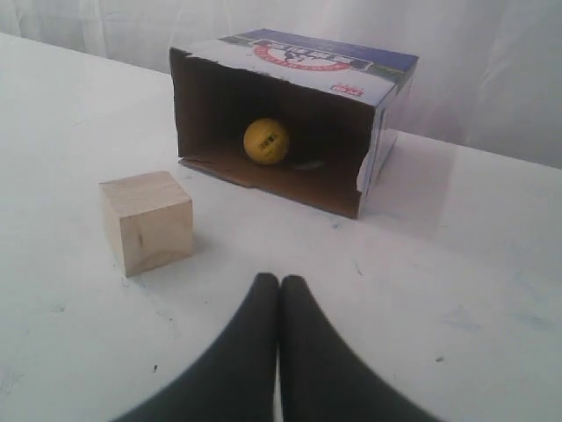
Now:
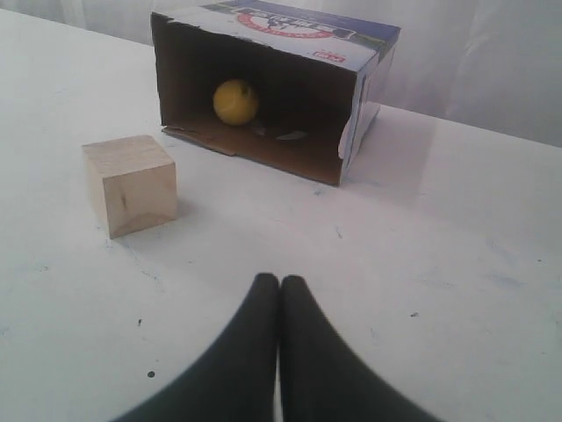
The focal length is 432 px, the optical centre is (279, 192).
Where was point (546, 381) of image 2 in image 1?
out of view
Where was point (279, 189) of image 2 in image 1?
[296, 223]
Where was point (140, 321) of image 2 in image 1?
[155, 367]
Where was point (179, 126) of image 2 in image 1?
[196, 157]
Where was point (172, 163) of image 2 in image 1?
[189, 200]
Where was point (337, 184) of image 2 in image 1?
[355, 216]
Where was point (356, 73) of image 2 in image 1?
[374, 107]
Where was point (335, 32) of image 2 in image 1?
[352, 64]
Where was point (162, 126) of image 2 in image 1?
[179, 157]
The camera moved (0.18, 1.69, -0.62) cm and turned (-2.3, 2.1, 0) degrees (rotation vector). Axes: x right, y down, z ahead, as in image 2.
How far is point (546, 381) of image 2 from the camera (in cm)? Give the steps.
Match in image 1: out of view, so can't triangulate
Depth by eye ≈ 30.6 cm
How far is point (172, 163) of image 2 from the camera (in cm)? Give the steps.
Match in image 1: (189, 200)
Lens distortion: small
With the camera's turn undone = (189, 200) rotated by (2.3, -2.1, 0) degrees = (172, 183)
Shift in y = 183 - 163 = 20 px
Pixels from centre = 183 - 192 = -9 px
Depth = (focal length * move down - pixels from centre * move ahead) / shift = (432 * 1.69 - (-9) * (-0.62)) / 20 = (730.08 - 5.58) / 20 = 724.5 / 20 = 36.2 cm
